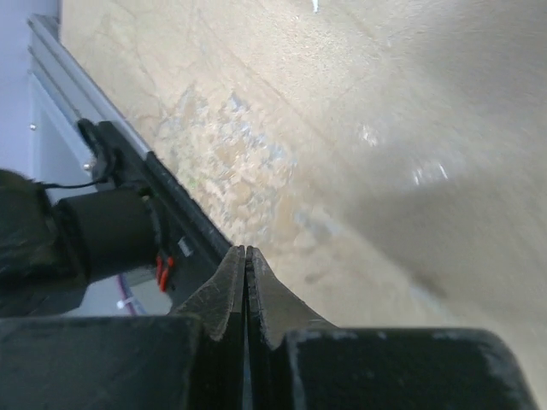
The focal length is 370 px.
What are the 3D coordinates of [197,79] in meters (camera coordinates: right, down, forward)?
(-0.047, -0.078, 0.229)

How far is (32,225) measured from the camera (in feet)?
0.650

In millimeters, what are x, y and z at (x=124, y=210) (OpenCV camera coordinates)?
(-105, 4, 254)

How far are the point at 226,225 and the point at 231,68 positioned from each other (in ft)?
0.314

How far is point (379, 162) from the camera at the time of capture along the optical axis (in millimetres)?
160

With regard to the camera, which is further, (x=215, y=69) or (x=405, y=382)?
(x=215, y=69)

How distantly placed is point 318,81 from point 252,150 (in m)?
0.056

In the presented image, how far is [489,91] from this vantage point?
129 millimetres

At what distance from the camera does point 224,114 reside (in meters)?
0.220

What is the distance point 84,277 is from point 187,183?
0.299 ft

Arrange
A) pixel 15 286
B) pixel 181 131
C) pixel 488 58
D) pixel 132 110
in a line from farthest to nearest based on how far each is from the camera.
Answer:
1. pixel 132 110
2. pixel 181 131
3. pixel 15 286
4. pixel 488 58

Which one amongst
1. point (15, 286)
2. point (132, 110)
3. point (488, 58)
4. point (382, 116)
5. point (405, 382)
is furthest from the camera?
point (132, 110)

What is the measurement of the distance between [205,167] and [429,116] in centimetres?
14.4

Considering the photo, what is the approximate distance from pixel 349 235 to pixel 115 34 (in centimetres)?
24.4

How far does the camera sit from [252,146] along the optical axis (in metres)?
0.209

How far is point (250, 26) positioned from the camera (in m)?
0.192

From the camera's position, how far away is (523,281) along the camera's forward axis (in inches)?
5.25

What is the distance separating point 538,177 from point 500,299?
0.046 meters

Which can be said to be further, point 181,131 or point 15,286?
point 181,131

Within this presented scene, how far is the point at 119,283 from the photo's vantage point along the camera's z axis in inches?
14.34

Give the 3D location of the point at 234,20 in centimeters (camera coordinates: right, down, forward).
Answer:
(-2.1, -9.9, 19.9)

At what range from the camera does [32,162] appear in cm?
50.5

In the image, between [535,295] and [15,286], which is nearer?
[535,295]
